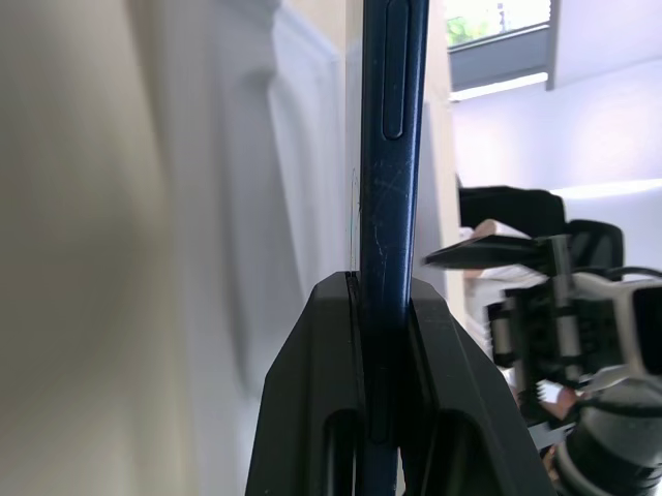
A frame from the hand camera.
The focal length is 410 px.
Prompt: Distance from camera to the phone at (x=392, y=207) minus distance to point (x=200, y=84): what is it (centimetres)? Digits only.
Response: -5.8

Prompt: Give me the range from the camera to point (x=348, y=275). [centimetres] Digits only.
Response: 9.5

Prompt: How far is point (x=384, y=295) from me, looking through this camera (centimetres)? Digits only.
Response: 7.3

